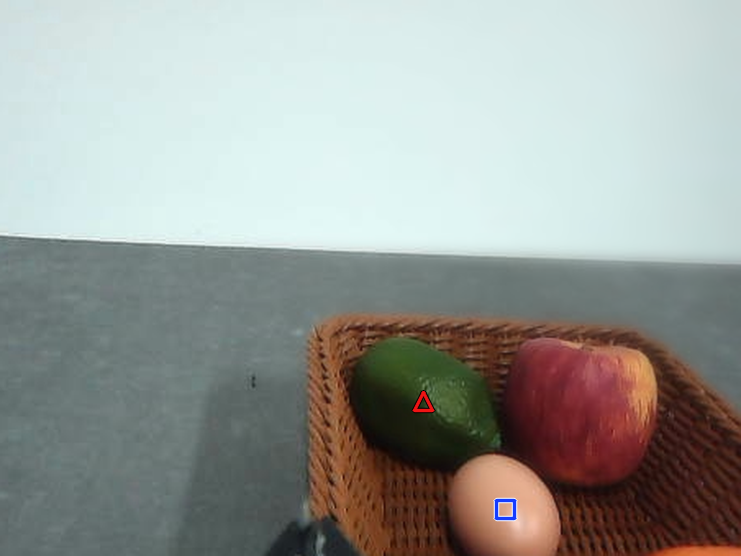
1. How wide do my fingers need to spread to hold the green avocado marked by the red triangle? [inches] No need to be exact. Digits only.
2
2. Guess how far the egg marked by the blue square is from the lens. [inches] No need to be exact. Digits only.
12
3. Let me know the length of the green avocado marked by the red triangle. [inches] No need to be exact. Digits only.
3
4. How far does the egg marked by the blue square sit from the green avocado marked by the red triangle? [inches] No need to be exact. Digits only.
3
